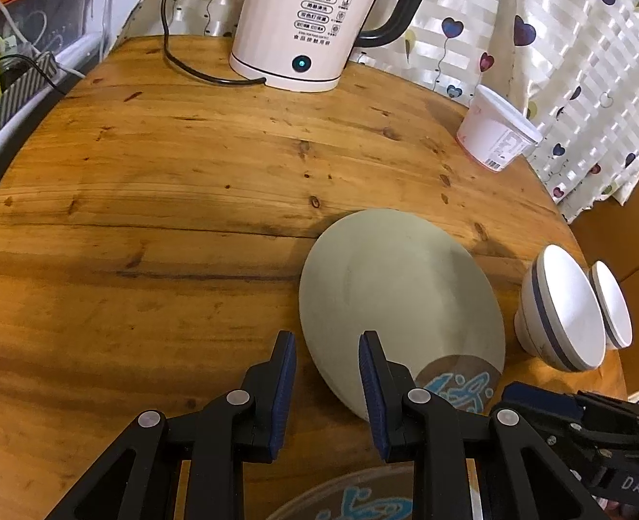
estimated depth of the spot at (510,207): 32.7 centimetres
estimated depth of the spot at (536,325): 16.8 centimetres
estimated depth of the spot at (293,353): 10.9 centimetres
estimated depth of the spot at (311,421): 13.5 centimetres
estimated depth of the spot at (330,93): 32.0 centimetres
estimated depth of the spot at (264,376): 9.1 centimetres
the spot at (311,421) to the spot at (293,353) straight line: 5.3 centimetres
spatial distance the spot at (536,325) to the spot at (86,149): 37.1 centimetres
